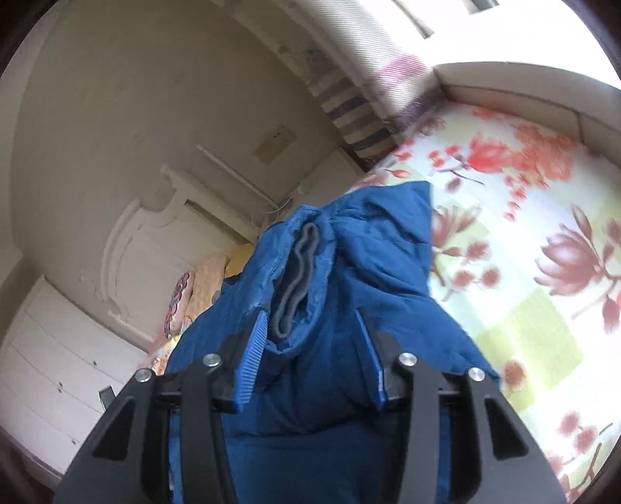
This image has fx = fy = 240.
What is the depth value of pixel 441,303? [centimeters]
approximately 13.8 cm
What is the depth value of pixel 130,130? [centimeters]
approximately 75.4 cm
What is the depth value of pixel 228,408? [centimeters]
approximately 6.1 cm
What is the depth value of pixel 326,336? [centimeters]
approximately 13.6 cm
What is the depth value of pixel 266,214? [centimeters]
approximately 108.7 cm
